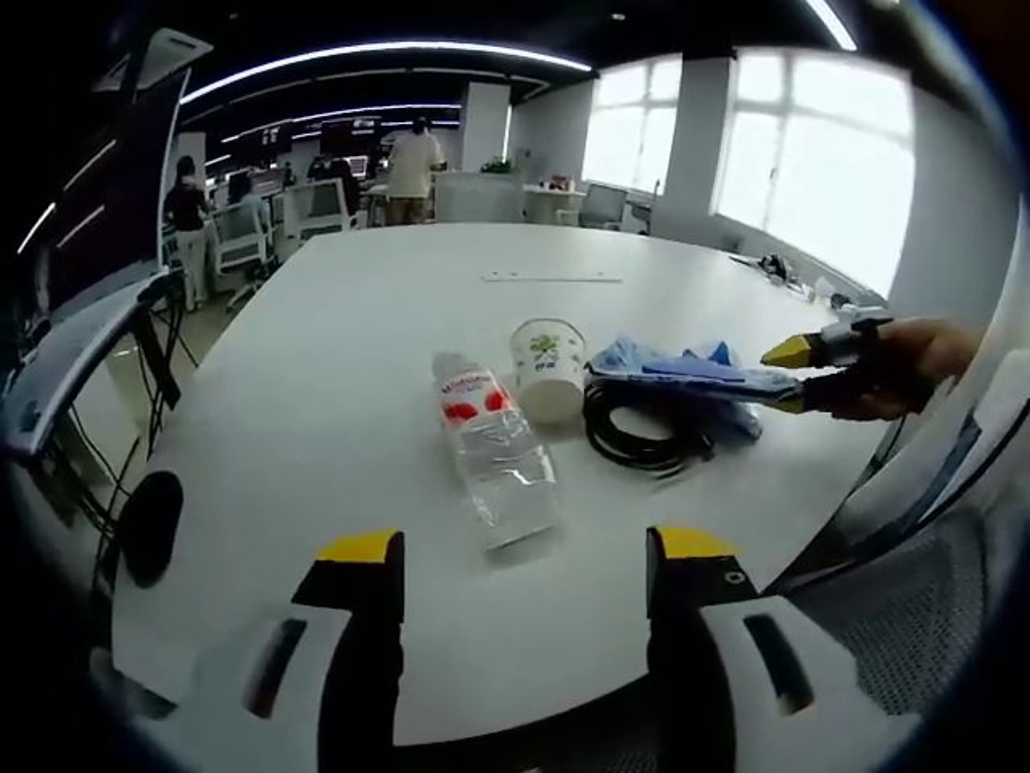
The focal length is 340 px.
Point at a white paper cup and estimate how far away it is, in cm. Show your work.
Location: (549, 347)
Opposite edges: (547, 319), (547, 422)
Apparent span = 422 - 319 = 103 px
True span ≈ 9.4 cm
Distance = focal length × true span / apparent span = 340 × 9.4 / 103 = 31.0 cm
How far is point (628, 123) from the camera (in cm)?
310.8
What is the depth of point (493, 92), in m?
4.196
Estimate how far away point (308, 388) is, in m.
0.297
